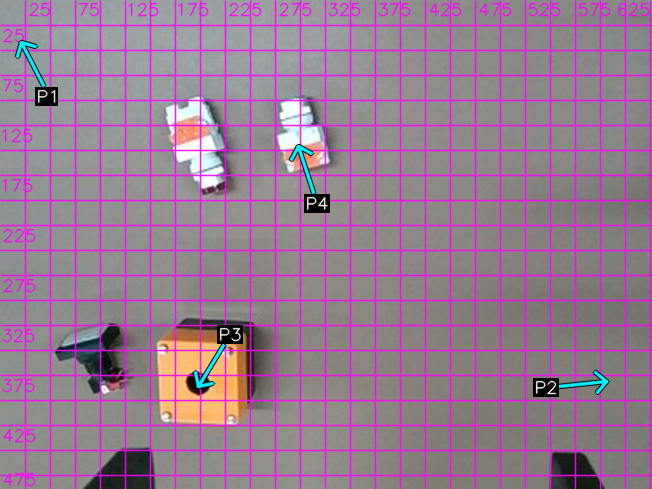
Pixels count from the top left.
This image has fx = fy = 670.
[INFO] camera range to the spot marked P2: 62.0 cm
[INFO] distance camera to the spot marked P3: 62.1 cm
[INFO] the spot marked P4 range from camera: 58.7 cm
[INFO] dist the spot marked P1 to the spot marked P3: 35.1 cm
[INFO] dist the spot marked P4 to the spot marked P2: 36.5 cm
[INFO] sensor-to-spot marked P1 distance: 63.4 cm
